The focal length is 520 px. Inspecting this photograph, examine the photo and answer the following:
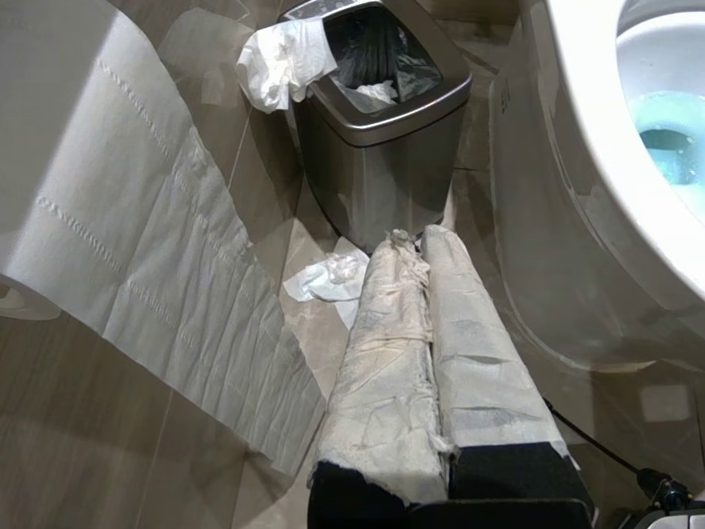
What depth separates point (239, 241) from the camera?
31.3 centimetres

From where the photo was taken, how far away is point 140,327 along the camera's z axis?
8.47 inches

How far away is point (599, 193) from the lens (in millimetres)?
395

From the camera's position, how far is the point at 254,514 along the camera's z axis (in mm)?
686

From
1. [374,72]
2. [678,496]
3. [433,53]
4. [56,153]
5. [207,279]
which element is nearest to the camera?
[56,153]

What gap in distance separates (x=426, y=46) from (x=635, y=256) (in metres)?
0.391

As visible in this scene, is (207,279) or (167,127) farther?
(207,279)

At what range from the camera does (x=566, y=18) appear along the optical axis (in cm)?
46.4

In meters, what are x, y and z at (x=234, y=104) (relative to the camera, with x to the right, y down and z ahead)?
(-0.132, -0.179, 0.596)

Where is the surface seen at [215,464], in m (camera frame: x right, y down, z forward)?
(-0.157, 0.231, 0.601)

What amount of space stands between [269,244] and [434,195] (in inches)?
9.94

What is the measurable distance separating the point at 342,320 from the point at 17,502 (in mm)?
540

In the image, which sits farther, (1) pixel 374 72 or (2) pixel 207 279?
(1) pixel 374 72

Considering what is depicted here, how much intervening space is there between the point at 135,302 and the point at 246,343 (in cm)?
15.4

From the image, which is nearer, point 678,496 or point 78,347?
point 78,347

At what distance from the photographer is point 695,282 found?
1.118 ft

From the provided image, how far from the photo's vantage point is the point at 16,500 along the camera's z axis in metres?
0.293

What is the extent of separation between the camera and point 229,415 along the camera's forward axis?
0.347 metres

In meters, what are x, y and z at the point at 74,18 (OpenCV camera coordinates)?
(-0.091, -0.081, 0.176)

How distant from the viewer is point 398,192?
715 millimetres

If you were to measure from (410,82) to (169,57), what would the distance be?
1.165ft

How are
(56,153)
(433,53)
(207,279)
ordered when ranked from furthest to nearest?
(433,53) > (207,279) > (56,153)

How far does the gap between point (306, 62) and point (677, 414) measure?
0.701 m
